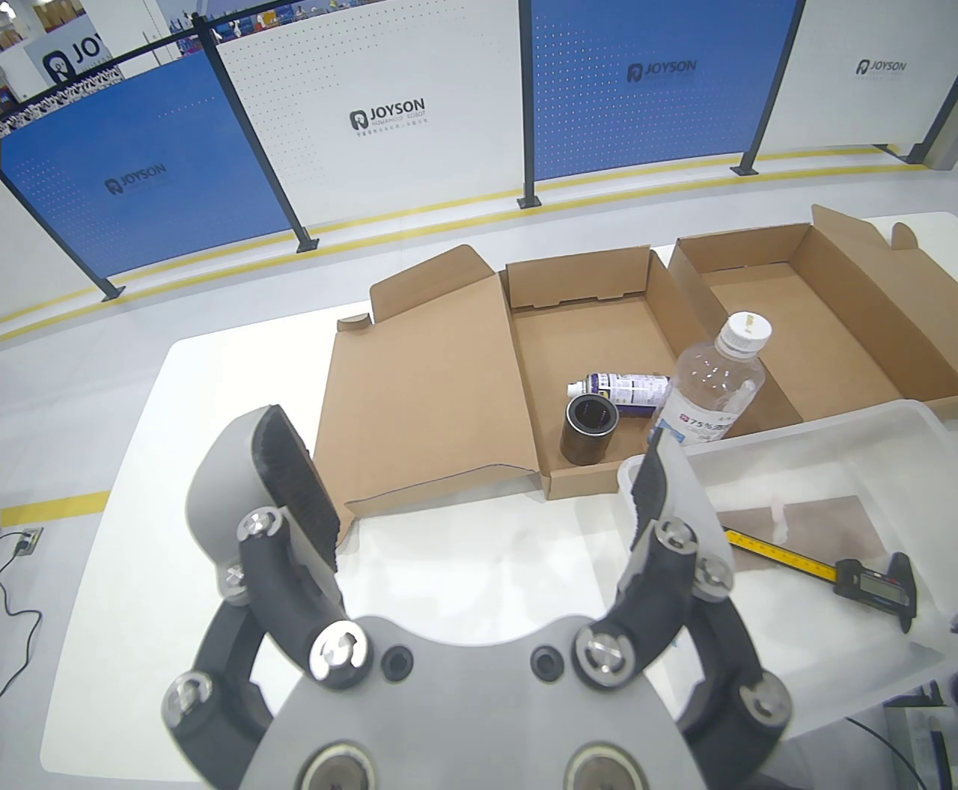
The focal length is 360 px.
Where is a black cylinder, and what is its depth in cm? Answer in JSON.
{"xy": [587, 428], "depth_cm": 34.6}
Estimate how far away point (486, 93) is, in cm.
181.5
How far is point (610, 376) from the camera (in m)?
0.41
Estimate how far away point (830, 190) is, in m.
2.00
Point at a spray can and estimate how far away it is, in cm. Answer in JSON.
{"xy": [623, 389], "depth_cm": 39.8}
